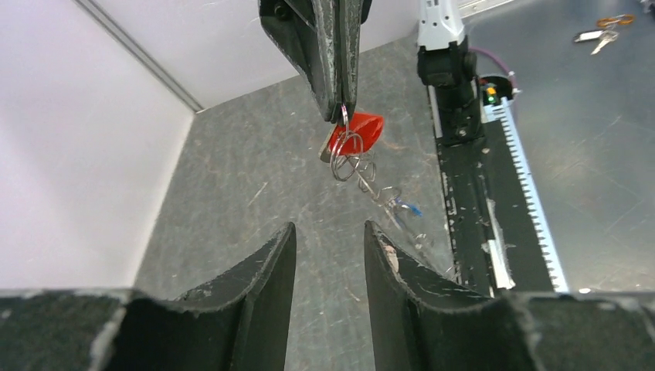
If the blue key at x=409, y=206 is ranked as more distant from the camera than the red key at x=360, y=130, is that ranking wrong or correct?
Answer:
correct
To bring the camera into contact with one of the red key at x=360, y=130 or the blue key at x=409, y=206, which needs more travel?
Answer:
the blue key
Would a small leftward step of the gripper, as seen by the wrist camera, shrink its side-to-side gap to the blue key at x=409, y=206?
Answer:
no
